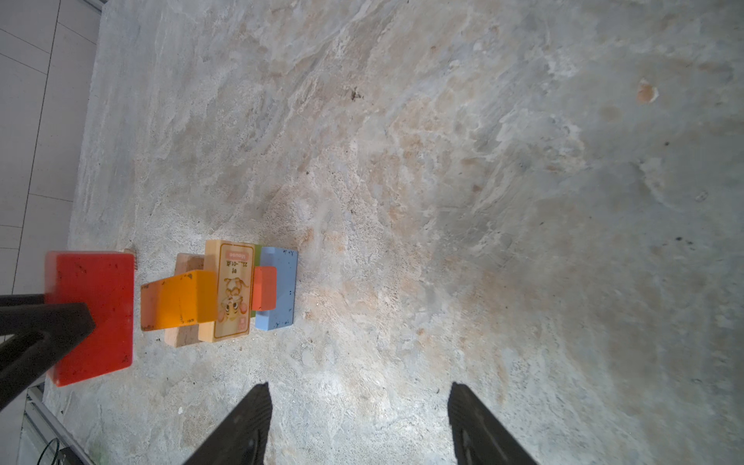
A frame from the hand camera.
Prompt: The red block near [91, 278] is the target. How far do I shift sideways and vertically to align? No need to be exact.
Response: Left 0.13 m, up 0.02 m

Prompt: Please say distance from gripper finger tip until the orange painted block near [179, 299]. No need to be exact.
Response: Approx. 0.12 m

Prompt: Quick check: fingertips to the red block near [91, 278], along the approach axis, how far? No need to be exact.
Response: Approx. 0.05 m

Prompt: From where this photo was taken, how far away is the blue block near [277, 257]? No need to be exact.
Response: Approx. 0.21 m

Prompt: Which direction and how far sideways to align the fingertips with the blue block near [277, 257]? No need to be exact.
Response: Left 0.06 m

